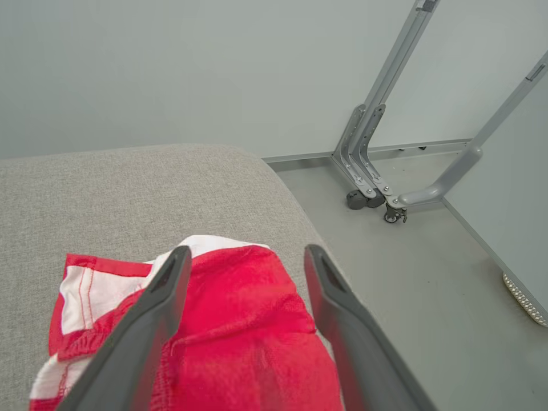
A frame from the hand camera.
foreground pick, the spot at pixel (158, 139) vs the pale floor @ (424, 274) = the spot at pixel (158, 139)
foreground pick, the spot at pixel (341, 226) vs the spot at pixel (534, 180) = the spot at pixel (534, 180)
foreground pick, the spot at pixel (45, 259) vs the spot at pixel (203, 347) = the spot at pixel (203, 347)
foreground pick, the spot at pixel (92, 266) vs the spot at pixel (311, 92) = the spot at pixel (92, 266)
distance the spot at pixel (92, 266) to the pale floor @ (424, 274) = 792 mm
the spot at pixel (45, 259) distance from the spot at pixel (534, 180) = 799 mm
